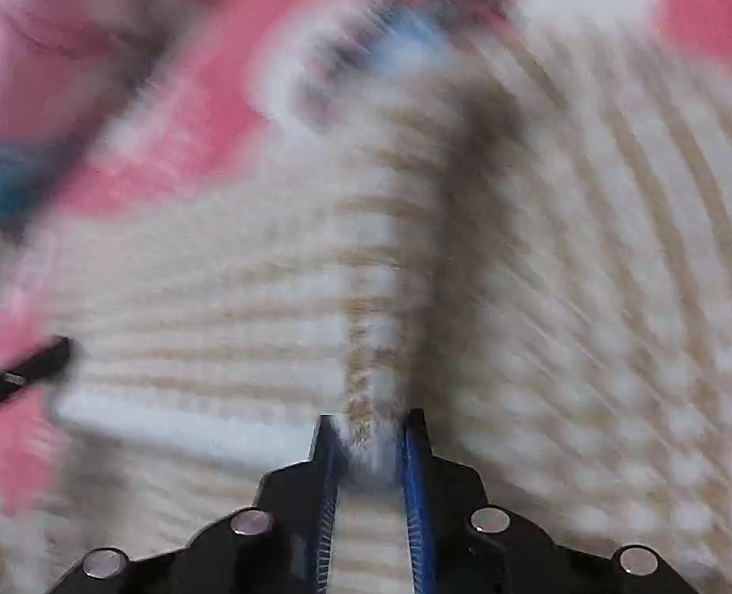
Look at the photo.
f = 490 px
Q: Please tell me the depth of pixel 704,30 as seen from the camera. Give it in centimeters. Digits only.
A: 13.6
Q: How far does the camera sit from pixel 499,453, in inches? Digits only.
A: 4.7
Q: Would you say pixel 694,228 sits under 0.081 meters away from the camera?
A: No
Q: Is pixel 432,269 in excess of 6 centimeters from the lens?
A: Yes
